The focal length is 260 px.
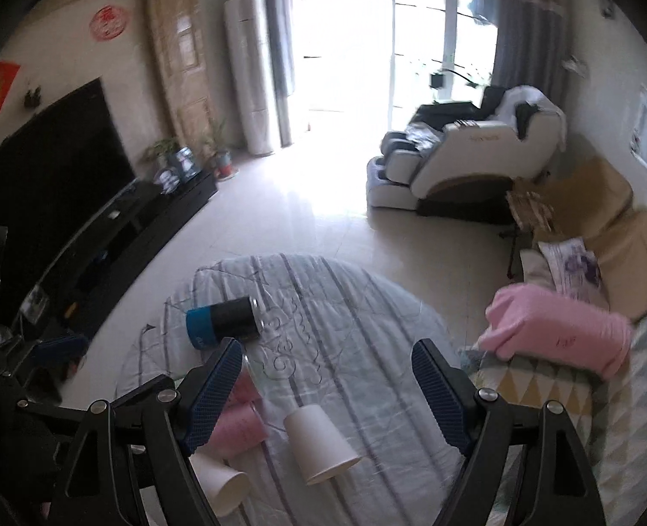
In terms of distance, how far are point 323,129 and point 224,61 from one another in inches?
58.51

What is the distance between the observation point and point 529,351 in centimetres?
58.6

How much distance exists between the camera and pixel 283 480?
0.247 metres

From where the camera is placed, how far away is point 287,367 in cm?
36.2

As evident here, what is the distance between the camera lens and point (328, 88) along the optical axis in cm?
251.9

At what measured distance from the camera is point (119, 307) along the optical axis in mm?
1298

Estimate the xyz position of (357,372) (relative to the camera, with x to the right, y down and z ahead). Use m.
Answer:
(0.048, 0.155, 0.351)

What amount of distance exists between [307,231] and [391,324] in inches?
52.20

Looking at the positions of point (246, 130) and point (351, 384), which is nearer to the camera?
point (351, 384)

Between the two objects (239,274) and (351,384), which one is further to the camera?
(239,274)

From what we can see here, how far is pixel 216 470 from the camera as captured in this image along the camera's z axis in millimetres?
214

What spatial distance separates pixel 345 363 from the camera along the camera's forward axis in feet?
1.189

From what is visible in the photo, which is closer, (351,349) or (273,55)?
(351,349)

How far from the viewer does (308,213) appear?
1.798 meters

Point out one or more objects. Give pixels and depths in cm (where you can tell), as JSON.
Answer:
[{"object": "massage chair", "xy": [467, 165], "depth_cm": 133.0}, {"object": "TV cabinet", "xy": [129, 233], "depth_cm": 139.6}, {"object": "pink towel", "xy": [557, 332]}]

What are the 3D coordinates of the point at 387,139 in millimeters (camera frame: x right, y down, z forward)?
(461, -905, 1750)

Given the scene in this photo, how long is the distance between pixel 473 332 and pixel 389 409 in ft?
3.430

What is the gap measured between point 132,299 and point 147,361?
132.8 cm
